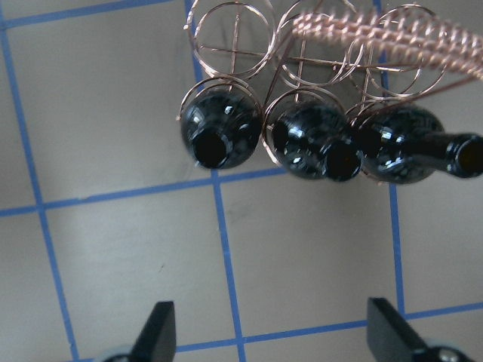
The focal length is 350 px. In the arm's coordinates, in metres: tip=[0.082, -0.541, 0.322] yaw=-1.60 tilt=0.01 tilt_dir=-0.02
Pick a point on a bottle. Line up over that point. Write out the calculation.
Bottle: at (404, 143)
Going straight down, the gripper lands at: (252, 200)
Error right in the picture ≈ 0.123 m
Error up in the picture ≈ 0.074 m
Picture right, in the arm's axes = (cos(yaw), sin(yaw)) = (cos(-1.60), sin(-1.60)) = (-0.029, -1.000)
Picture up, in the arm's axes = (-sin(yaw), cos(yaw)) = (1.000, -0.029)
Move = error right × picture right + error up × picture up = 0.123 × (-0.029, -1.000) + 0.074 × (1.000, -0.029) = (0.070, -0.125) m
Target = tip + move = (0.082, -0.541) + (0.070, -0.125) = (0.152, -0.666) m
Length of the move = √(0.070² + (-0.125)²) = 0.143 m
Already lined up (within 0.02 m)? 0.143 ≥ 0.02, so no
